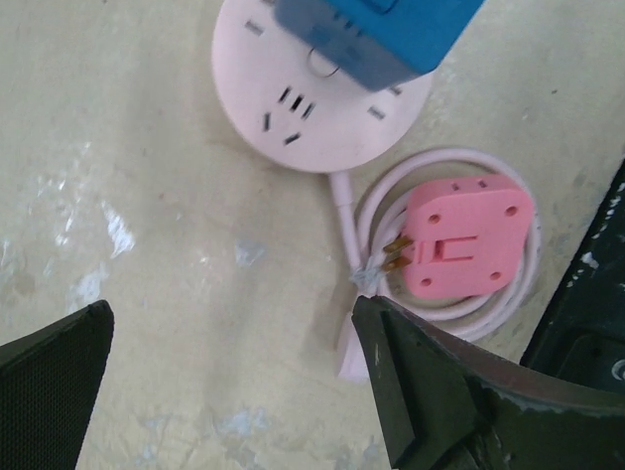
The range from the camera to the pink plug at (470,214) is 19.9 cm.
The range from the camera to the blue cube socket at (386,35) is 13.1 cm.
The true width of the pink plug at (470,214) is 5.8 cm.
